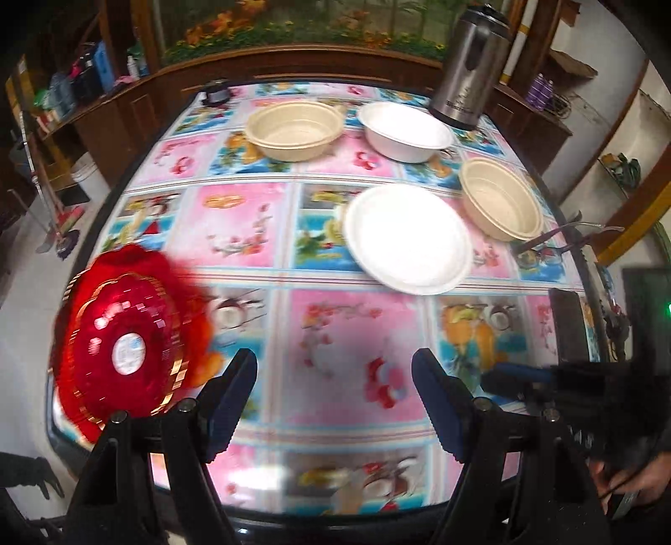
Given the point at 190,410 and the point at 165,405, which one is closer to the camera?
the point at 190,410

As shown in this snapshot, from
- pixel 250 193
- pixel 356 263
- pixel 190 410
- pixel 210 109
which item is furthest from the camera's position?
pixel 210 109

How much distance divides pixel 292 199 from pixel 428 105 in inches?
17.42

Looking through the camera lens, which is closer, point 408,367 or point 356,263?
point 408,367

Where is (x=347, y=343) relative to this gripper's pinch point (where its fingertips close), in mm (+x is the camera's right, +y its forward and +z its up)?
(12, 100, -21)

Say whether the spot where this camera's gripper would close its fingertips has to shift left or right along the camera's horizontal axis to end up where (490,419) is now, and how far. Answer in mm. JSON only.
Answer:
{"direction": "right", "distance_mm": 48}

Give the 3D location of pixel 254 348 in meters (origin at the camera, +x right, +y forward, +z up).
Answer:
(-0.073, 0.221, -0.060)

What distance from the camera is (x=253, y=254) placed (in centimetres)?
26.6

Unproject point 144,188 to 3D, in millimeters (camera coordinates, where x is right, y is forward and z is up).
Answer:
(-303, 308, 150)

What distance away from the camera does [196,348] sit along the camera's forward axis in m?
0.214

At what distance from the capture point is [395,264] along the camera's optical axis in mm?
270

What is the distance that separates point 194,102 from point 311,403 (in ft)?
2.253

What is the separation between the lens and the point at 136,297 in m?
0.210

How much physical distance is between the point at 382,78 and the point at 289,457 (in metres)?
1.422

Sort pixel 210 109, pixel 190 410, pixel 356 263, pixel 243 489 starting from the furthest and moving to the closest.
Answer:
pixel 210 109 > pixel 356 263 > pixel 243 489 > pixel 190 410

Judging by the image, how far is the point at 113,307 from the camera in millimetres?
206

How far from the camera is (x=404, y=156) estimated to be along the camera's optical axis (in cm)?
33.2

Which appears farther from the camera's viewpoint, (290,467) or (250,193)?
(250,193)

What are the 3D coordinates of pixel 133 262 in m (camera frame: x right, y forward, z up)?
(-0.212, 0.210, 0.022)

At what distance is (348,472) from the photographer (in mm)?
174

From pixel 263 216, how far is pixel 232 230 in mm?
41

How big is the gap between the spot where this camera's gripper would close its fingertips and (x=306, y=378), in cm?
9.8

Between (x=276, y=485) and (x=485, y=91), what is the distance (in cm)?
71.1

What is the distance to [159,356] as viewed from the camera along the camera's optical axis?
200 mm

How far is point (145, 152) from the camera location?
354 millimetres

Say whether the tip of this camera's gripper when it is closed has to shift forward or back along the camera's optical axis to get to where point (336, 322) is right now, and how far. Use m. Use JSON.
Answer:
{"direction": "forward", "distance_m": 0.108}

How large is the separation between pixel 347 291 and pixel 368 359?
0.070 metres
